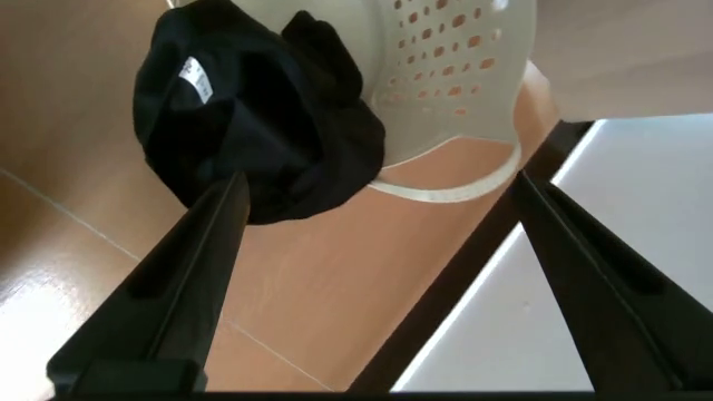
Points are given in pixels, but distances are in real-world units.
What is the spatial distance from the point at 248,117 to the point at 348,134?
79mm

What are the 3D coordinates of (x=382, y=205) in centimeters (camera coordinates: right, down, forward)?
(5.0, 0.9, 69.3)

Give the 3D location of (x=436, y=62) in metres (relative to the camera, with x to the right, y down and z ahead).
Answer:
(0.111, -0.193, 0.508)

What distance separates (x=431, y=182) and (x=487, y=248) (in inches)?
6.85

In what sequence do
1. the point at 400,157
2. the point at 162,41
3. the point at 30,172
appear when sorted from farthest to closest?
the point at 30,172 > the point at 400,157 > the point at 162,41

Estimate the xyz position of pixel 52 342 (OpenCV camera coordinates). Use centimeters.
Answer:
(-43.5, 20.4, 51.0)

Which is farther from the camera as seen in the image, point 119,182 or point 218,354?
point 218,354

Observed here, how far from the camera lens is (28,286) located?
0.492 m

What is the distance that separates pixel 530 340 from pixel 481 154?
37.8 centimetres

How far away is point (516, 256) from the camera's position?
0.667m

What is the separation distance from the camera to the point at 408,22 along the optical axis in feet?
1.879

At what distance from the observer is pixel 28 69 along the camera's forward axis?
18.55 inches

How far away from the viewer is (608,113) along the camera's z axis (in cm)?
73.1

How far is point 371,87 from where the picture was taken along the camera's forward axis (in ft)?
2.016

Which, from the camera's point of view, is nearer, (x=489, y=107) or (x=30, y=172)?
(x=489, y=107)

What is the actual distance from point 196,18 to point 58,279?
462 millimetres

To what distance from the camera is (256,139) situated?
284 mm

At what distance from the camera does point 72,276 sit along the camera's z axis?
0.512 meters

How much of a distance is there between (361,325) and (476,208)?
1.124 feet

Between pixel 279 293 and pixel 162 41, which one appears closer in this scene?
pixel 162 41

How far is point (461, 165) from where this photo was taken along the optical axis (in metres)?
0.752

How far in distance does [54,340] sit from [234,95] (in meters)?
0.502

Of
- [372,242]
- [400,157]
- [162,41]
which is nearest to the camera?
[162,41]
